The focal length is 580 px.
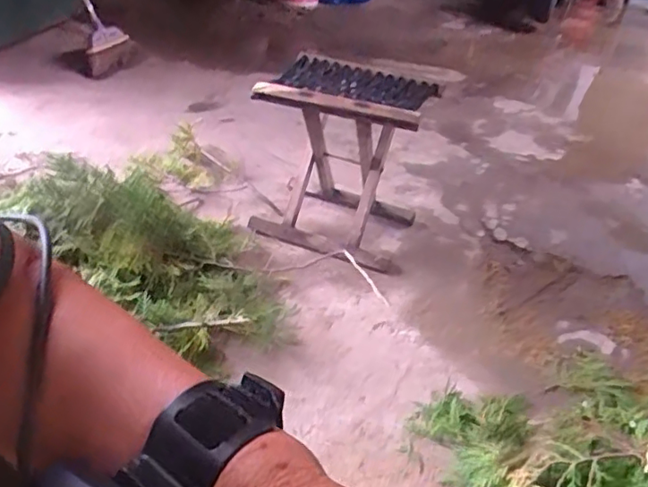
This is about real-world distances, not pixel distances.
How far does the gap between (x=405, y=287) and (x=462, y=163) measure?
76.0 cm

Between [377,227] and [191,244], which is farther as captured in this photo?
[377,227]

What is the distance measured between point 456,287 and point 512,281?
4.93 inches

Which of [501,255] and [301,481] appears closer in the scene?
[301,481]

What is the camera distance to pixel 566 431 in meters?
0.86

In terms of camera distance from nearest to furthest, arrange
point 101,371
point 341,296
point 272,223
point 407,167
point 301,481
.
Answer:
point 301,481
point 101,371
point 341,296
point 272,223
point 407,167

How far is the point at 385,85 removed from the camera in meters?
1.23

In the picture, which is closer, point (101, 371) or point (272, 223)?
point (101, 371)

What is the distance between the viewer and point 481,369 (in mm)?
978

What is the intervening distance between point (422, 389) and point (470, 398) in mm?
85

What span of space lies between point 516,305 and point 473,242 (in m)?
0.23

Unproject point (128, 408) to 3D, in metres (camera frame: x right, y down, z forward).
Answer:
(-0.080, 0.067, 0.237)

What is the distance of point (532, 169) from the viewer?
183.9 centimetres

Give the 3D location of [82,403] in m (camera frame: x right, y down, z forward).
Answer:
(-0.101, 0.067, 0.244)

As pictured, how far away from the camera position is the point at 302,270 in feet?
3.75

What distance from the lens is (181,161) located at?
4.762 ft

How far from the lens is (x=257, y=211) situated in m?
1.33

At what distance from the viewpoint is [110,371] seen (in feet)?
0.81

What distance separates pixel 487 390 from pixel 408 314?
19.9 cm

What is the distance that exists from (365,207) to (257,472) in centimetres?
102.9

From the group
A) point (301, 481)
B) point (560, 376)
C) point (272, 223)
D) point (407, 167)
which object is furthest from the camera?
point (407, 167)

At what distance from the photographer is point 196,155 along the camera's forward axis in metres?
1.42

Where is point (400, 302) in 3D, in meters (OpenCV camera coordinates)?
(0.145, 0.111, 1.104)
